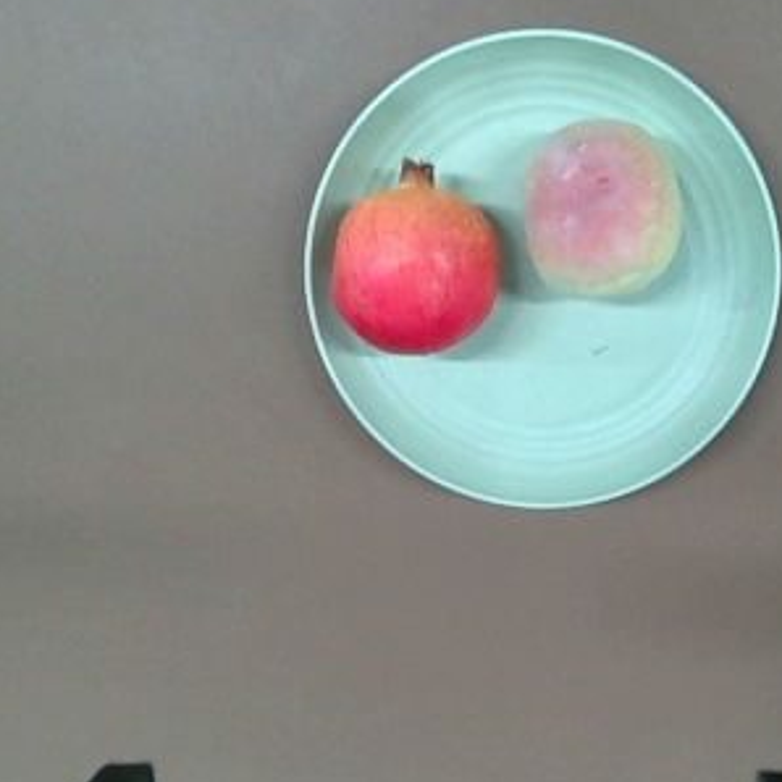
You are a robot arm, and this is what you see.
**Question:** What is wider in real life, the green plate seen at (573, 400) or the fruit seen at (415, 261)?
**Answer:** The green plate.

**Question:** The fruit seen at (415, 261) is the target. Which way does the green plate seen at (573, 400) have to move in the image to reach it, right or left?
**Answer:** Left.

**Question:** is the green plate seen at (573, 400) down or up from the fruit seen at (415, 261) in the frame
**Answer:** Down.

